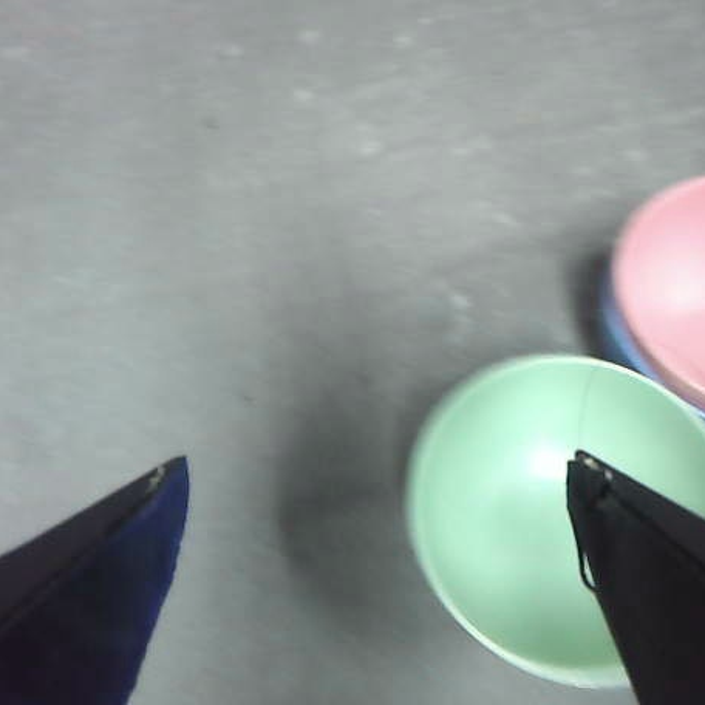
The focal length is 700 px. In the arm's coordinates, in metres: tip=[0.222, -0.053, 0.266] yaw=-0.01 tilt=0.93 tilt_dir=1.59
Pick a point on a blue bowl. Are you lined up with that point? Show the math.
Blue bowl: pixel (631, 356)
Where the gripper would land if lowered straight down: (402, 673)
Offset right in the picture ≈ 0.124 m
Offset up in the picture ≈ 0.141 m
Picture right, in the arm's axes = (cos(yaw), sin(yaw)) = (cos(-0.01), sin(-0.01)) = (1.000, -0.010)
Picture up, in the arm's axes = (-sin(yaw), cos(yaw)) = (0.010, 1.000)
Move = offset right × picture right + offset up × picture up = 0.124 × (1.000, -0.010) + 0.141 × (0.010, 1.000) = (0.125, 0.140) m
Goal = tip + move = (0.222, -0.053) + (0.125, 0.140) = (0.347, 0.087) m
Length of the move = √(0.125² + 0.140²) = 0.188 m
Lined up (within 0.02 m)? 0.188 ≥ 0.02, so no
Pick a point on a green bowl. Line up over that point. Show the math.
Green bowl: pixel (486, 495)
Where the gripper would land if lowered straight down: (402, 673)
Offset right in the picture ≈ 0.047 m
Offset up in the picture ≈ 0.084 m
Picture right, in the arm's axes = (cos(yaw), sin(yaw)) = (cos(-0.01), sin(-0.01)) = (1.000, -0.010)
Picture up, in the arm's axes = (-sin(yaw), cos(yaw)) = (0.010, 1.000)
Move = offset right × picture right + offset up × picture up = 0.047 × (1.000, -0.010) + 0.084 × (0.010, 1.000) = (0.048, 0.084) m
Goal = tip + move = (0.222, -0.053) + (0.048, 0.084) = (0.270, 0.031) m
Length of the move = √(0.048² + 0.084²) = 0.097 m
Lined up before moving (within 0.02 m)? 0.097 ≥ 0.02, so no
